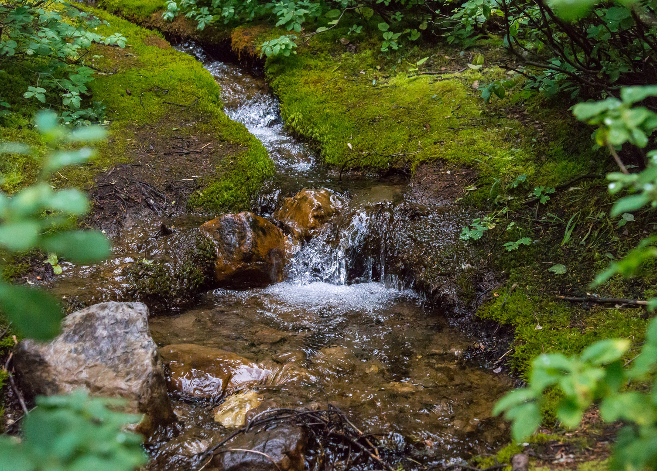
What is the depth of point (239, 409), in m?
2.62
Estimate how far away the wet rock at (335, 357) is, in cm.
320.9
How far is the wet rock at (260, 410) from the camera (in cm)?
252.5
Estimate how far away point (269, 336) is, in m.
3.48
